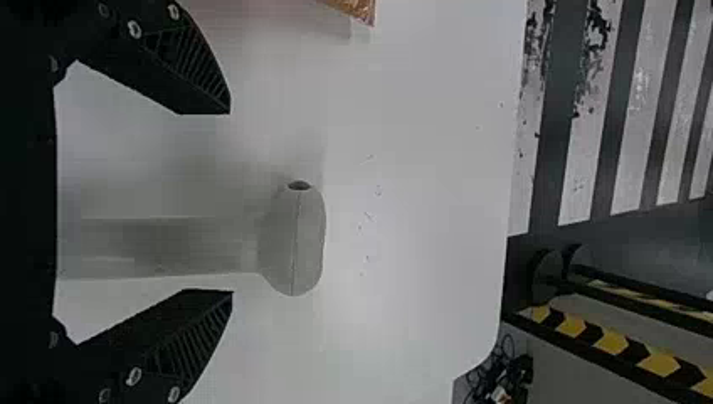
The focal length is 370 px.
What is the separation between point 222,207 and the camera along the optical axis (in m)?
0.246

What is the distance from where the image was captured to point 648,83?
255.2 centimetres

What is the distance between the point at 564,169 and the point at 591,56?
2.108ft

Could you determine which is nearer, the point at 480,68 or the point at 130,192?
the point at 130,192

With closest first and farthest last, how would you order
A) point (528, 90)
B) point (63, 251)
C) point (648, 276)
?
point (63, 251) < point (528, 90) < point (648, 276)

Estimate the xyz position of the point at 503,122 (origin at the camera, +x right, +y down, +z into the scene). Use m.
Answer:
(0.160, -0.089, 0.412)

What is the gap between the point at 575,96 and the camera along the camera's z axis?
78.46 inches

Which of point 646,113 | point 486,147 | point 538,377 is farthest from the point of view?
point 646,113

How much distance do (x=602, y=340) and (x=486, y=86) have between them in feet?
6.450

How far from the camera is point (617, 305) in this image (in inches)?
69.10

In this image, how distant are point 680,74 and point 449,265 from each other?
143.35 inches

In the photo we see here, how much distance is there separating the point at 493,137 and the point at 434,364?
261 millimetres

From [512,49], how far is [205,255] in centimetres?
37.1

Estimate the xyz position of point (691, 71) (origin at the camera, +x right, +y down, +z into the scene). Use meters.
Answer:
(2.754, -1.077, 3.032)

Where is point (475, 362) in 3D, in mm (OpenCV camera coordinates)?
(141, 204, 456)

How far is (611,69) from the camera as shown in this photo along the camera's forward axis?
2.189 m

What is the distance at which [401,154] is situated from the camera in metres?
0.329

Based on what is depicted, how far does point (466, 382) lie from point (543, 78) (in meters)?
1.552

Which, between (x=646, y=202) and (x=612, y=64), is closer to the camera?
(x=612, y=64)

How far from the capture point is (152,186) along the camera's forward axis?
0.219m

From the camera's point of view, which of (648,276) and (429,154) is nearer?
(429,154)

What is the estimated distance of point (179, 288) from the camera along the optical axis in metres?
0.237

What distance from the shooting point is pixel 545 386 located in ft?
6.687
